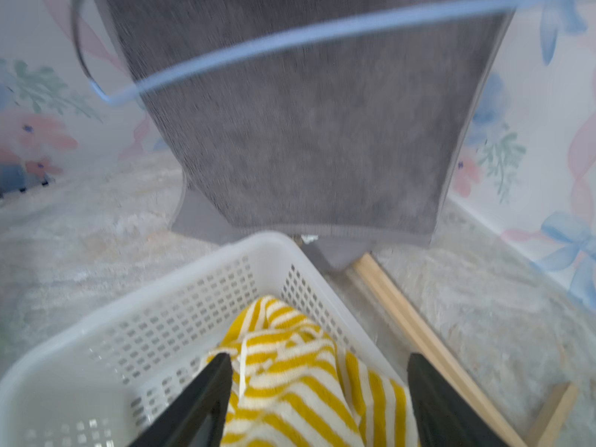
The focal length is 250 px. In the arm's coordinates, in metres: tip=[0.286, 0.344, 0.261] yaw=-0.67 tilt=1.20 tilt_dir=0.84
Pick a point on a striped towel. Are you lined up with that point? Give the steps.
Striped towel: pixel (289, 372)
Where the gripper would land if lowered vertically: (301, 412)
Gap right in the picture ≈ -0.011 m
Gap up in the picture ≈ 0.027 m
Picture right, in the arm's axes = (cos(yaw), sin(yaw)) = (cos(-0.67), sin(-0.67)) = (0.784, -0.621)
Picture up, in the arm's axes = (-sin(yaw), cos(yaw)) = (0.621, 0.784)
Move = gap right · picture right + gap up · picture up = -0.011 · (0.784, -0.621) + 0.027 · (0.621, 0.784) = (0.008, 0.028) m
New position = tip + move = (0.286, 0.344) + (0.008, 0.028) = (0.294, 0.372) m
Distance to move = √(0.008² + 0.028²) = 0.029 m
Lined up (within 0.02 m)? 0.029 ≥ 0.02, so no
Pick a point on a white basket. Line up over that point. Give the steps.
White basket: pixel (165, 293)
Where the gripper would land if lowered vertically: (301, 412)
Gap right in the picture ≈ -0.138 m
Gap up in the picture ≈ 0.091 m
Picture right, in the arm's axes = (cos(yaw), sin(yaw)) = (cos(-0.67), sin(-0.67)) = (0.784, -0.621)
Picture up, in the arm's axes = (-sin(yaw), cos(yaw)) = (0.621, 0.784)
Move = gap right · picture right + gap up · picture up = -0.138 · (0.784, -0.621) + 0.091 · (0.621, 0.784) = (-0.052, 0.157) m
New position = tip + move = (0.286, 0.344) + (-0.052, 0.157) = (0.234, 0.501) m
Distance to move = √((-0.052)² + 0.157²) = 0.165 m
Lined up to begin with (within 0.02 m)? 0.165 ≥ 0.02, so no
